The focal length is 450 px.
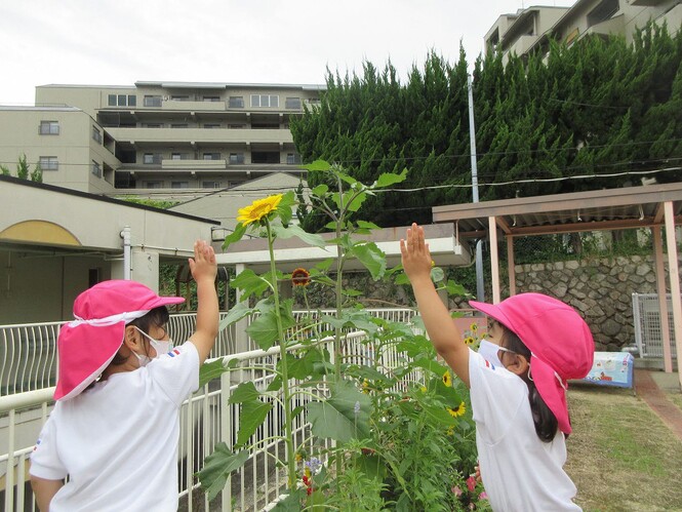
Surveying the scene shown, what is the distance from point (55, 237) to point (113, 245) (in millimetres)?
1236

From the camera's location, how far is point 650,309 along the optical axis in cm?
824

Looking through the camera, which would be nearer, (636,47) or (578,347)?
(578,347)

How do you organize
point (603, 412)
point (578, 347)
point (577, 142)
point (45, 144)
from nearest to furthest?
point (578, 347)
point (603, 412)
point (577, 142)
point (45, 144)

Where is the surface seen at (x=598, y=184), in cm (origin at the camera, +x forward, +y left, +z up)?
(1156, -654, 183)

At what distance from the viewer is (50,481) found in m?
1.19

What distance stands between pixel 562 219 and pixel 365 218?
239 inches

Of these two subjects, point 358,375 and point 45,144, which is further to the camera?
point 45,144

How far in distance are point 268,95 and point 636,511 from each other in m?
39.5

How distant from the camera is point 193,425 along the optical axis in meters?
2.11

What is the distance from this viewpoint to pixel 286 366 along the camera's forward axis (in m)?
1.51

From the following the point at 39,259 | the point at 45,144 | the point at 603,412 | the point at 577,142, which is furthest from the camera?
the point at 45,144

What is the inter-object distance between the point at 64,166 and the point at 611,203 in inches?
1260

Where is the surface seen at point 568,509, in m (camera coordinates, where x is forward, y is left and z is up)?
(1.23, -0.62, -0.69)

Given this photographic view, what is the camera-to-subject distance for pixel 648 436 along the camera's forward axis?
14.5 feet

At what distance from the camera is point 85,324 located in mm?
1166

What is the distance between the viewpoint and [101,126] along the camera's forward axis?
108ft

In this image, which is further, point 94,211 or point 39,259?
point 39,259

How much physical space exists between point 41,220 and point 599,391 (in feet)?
30.6

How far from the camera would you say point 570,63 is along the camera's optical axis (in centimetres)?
1278

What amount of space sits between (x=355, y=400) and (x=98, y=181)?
34693 mm

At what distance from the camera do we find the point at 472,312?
8.12 m

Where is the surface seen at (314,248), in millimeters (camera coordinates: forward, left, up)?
(9562, 561, 151)
